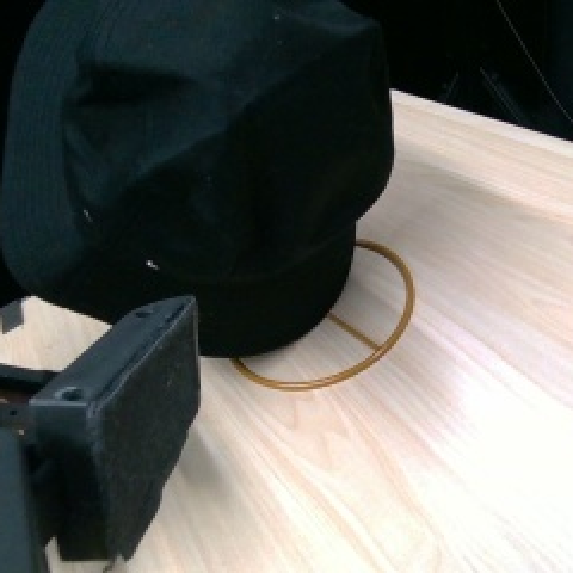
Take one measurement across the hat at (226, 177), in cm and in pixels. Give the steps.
Real size: about 23.4 cm
Opposite edges: (3, 177), (387, 177)
Size in pixels = 387 - 3 = 384 px
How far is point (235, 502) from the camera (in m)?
0.321
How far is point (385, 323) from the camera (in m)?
0.388
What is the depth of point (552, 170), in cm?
45.8
